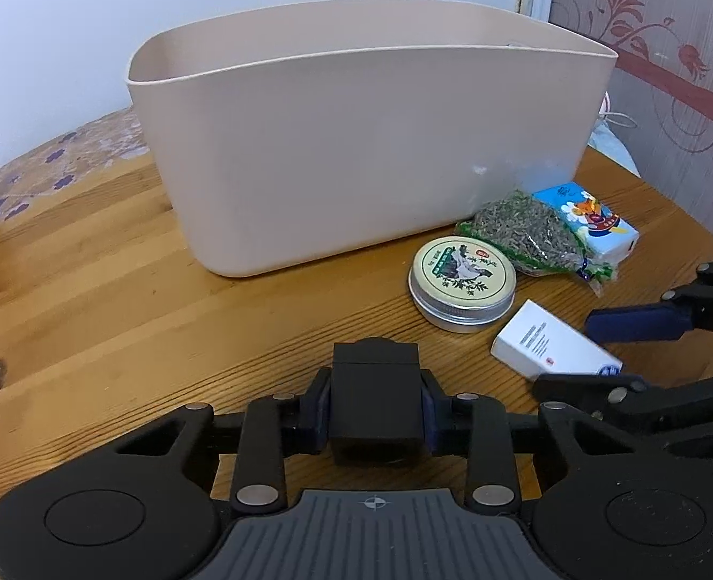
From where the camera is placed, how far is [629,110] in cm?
56.1

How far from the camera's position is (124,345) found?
0.190 metres

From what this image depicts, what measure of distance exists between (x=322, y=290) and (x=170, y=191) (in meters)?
0.095

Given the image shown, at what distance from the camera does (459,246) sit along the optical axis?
20.6cm

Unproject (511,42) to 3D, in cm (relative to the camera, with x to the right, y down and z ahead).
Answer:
(13.7, -22.4, 29.1)

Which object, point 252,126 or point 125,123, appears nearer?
point 252,126

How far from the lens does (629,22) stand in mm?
464

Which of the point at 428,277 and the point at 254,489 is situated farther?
the point at 428,277

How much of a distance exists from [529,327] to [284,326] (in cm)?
12.0

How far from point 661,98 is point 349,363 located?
28.89 inches

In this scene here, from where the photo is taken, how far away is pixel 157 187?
29.6 centimetres

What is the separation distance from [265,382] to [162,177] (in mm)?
106

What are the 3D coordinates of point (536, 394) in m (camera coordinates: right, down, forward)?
(0.079, 0.046, 0.159)

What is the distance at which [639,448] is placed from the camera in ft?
0.211

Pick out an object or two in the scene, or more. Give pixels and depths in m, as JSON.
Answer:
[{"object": "wooden table", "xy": [109, 275], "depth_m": 0.227}]

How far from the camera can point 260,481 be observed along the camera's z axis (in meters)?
0.067

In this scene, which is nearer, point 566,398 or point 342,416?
point 342,416

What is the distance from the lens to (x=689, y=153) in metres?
0.481
